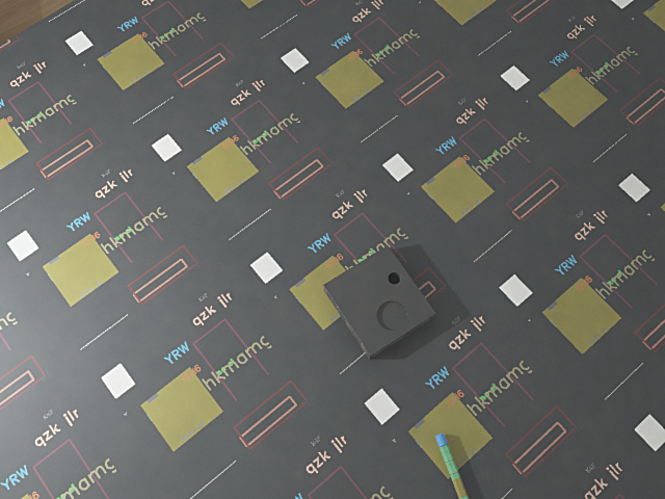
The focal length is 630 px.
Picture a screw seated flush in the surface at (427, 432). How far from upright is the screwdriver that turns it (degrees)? Roughly 0°
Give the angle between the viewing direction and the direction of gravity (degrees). Roughly 20°
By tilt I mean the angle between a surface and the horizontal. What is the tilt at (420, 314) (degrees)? Roughly 1°
